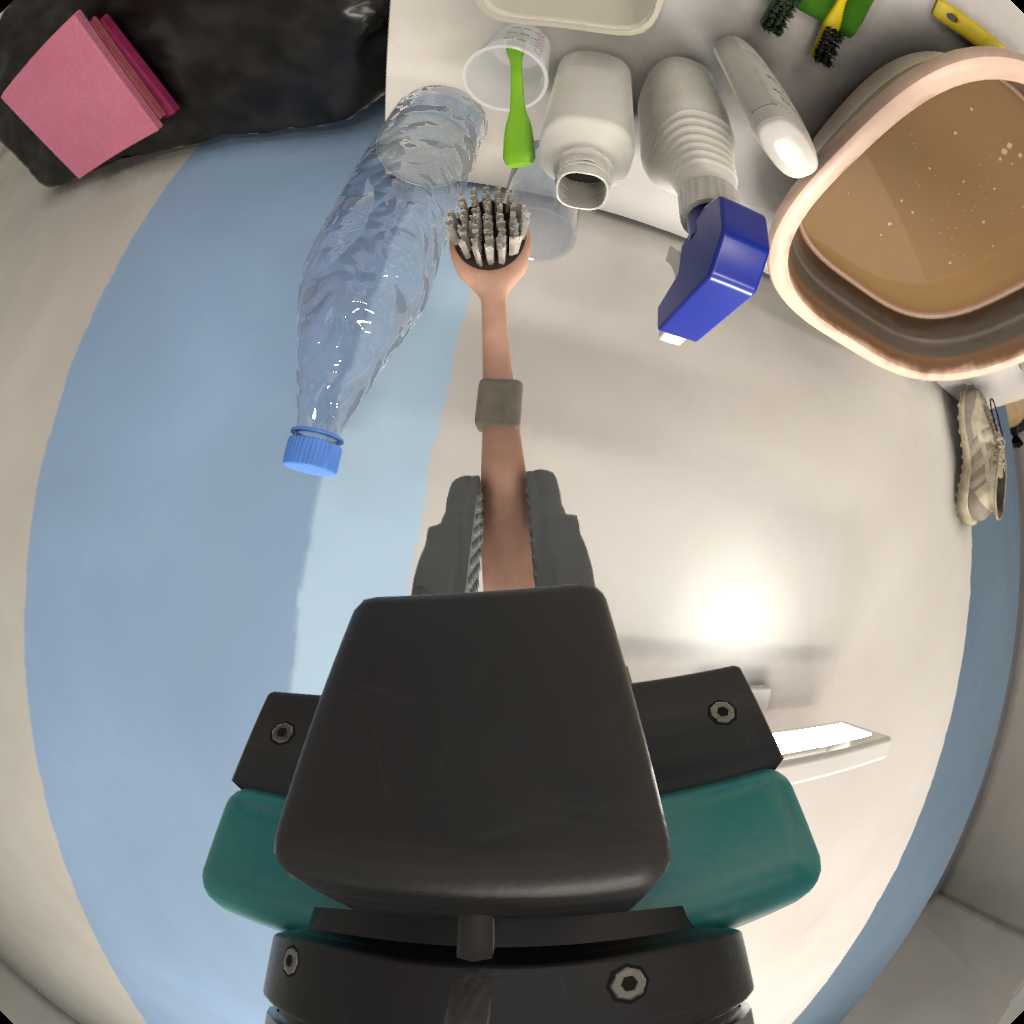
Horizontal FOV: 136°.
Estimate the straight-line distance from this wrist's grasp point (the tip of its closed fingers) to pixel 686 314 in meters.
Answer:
0.126

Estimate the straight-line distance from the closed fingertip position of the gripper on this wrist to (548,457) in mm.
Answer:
170

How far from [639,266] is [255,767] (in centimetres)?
45.9

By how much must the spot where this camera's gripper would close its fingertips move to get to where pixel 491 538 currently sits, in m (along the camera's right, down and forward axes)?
(-0.005, 0.018, -0.007)

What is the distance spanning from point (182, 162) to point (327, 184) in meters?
0.277

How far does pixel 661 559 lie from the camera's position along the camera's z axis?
13.20 inches

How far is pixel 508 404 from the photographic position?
16.7 centimetres

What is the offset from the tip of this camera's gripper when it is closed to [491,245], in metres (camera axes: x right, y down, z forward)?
(-0.006, -0.111, -0.002)

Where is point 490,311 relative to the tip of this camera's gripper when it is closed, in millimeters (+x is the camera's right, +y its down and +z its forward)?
(-7, -80, 7)

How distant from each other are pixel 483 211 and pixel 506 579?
0.181 meters

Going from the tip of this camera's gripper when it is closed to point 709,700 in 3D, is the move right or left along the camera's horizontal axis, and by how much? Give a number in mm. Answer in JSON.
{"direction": "right", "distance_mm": 33}

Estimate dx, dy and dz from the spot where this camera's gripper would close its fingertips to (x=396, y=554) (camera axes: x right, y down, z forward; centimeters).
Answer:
(-8.2, 3.9, 14.0)

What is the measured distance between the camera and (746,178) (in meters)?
0.272

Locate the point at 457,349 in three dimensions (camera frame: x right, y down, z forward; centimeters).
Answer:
(-4.4, -13.3, 33.3)

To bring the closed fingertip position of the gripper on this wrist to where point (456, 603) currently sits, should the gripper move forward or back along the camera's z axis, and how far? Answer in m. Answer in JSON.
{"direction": "back", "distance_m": 0.120}

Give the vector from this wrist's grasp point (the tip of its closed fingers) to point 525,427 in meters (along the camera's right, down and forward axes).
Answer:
(0.013, -0.058, 0.164)

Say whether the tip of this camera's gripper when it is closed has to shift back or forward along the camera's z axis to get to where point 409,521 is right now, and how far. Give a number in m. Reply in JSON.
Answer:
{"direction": "forward", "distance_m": 0.144}

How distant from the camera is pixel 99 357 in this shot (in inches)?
11.18

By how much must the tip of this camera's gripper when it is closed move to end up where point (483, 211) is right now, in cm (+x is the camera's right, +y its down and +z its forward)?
(-1.2, -14.6, 1.5)

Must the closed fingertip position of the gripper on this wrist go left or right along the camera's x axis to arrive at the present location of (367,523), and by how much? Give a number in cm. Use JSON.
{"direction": "left", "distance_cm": 10.4}
